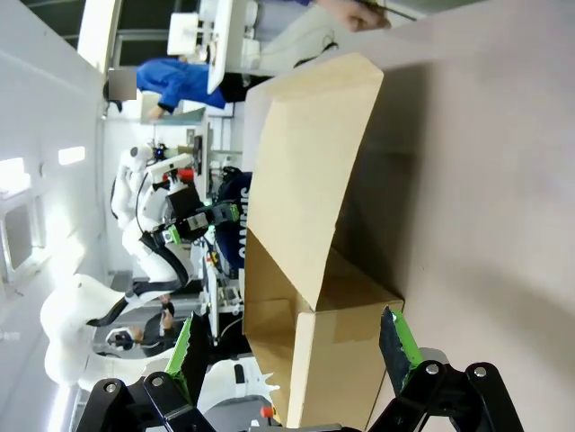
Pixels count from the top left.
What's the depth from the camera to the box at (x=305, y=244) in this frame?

0.260 m

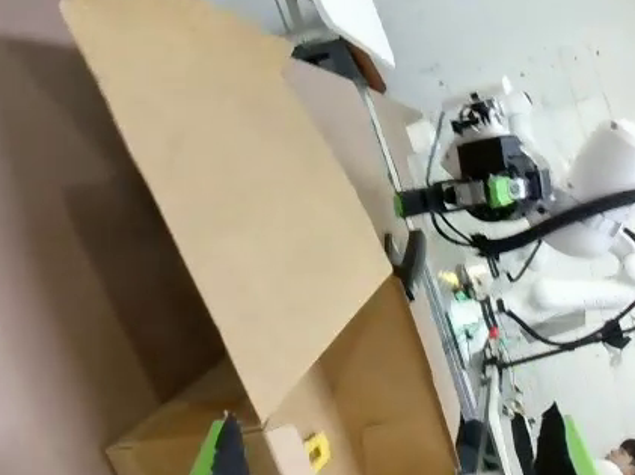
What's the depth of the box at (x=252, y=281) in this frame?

0.218 m

